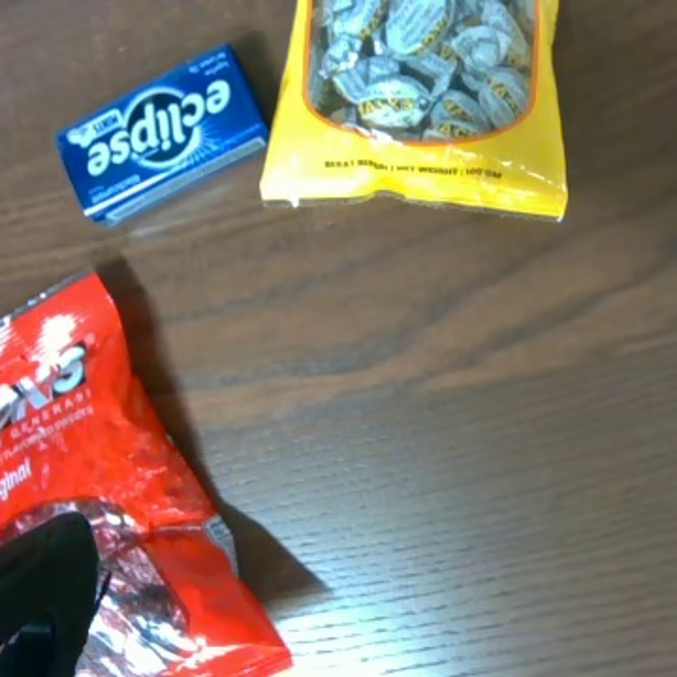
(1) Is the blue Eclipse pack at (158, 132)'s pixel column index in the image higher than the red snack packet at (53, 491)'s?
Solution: yes
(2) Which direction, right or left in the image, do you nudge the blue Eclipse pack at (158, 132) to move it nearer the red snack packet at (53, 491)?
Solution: left
